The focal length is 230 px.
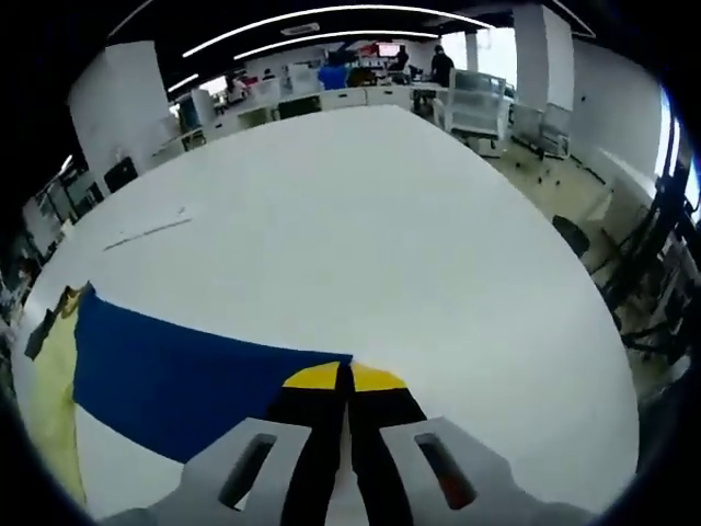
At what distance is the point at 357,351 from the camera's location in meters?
0.124

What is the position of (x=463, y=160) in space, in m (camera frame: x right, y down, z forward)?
(0.170, -0.149, 0.280)

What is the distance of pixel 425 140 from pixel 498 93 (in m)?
1.785

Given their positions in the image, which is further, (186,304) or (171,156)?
(171,156)

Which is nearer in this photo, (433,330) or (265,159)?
(433,330)

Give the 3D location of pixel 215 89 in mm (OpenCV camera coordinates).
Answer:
(-2633, -3512, 3108)

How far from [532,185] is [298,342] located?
2467mm

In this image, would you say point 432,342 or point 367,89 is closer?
point 432,342

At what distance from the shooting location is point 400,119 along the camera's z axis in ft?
1.564

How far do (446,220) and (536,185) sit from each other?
2356 millimetres

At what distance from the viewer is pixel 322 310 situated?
0.145 metres

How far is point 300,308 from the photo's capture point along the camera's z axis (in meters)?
0.148

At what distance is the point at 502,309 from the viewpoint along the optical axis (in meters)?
0.125

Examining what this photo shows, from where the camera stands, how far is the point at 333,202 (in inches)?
9.16

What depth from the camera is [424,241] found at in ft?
0.579

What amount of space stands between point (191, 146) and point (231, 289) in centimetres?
395.7

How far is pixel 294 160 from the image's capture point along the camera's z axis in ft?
1.125

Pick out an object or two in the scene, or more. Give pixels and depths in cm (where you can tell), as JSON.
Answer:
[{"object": "thin pale strip", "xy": [146, 230]}, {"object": "large white table", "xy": [438, 252], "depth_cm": 16.7}]
